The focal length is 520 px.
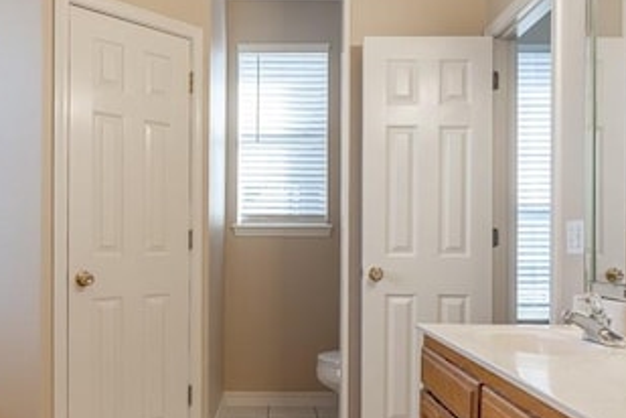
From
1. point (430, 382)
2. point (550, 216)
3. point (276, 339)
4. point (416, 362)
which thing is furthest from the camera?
point (276, 339)

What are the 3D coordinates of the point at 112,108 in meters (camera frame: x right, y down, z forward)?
(-0.87, -0.42, 2.20)

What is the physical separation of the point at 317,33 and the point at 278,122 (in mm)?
623

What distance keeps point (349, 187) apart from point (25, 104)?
1444mm

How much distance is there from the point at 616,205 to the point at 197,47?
1.86 m

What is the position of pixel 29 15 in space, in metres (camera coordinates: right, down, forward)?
(-1.12, -0.75, 2.00)

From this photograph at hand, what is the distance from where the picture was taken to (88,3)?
7.00 feet

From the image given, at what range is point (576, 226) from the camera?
1.83 metres

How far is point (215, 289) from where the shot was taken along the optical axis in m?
2.91

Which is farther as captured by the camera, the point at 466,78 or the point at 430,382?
the point at 466,78

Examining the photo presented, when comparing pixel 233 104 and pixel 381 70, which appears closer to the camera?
pixel 381 70

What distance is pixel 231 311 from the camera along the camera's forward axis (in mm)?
3303

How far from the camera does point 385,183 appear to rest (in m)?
2.44

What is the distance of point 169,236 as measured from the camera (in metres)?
2.37

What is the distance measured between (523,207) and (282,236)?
1.53 m

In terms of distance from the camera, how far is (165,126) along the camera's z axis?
2.38m

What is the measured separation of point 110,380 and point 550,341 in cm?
168

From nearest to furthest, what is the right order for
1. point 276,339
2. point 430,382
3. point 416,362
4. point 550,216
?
point 430,382 < point 550,216 < point 416,362 < point 276,339

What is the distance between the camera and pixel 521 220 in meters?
2.28

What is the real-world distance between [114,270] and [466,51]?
1.84m

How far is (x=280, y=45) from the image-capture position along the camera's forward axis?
343cm

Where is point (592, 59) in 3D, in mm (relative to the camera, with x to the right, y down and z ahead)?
(839, -446, 1716)

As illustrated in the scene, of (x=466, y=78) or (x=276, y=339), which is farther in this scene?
(x=276, y=339)
